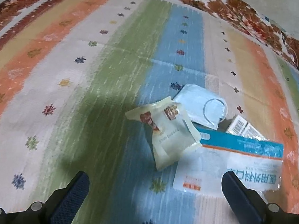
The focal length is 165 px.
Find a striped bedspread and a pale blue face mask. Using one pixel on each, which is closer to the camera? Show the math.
Striped bedspread: at (45, 90), depth ≈ 22.8 cm
Pale blue face mask: at (201, 106), depth ≈ 25.6 cm
Comparison: 22.8 < 25.6
Closer to the camera: striped bedspread
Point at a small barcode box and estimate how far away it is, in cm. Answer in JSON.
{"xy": [243, 125], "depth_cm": 23.1}
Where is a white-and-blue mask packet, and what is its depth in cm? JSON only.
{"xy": [233, 165], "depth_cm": 21.6}
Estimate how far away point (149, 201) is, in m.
0.20
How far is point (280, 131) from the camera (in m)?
0.32
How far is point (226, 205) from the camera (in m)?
0.21
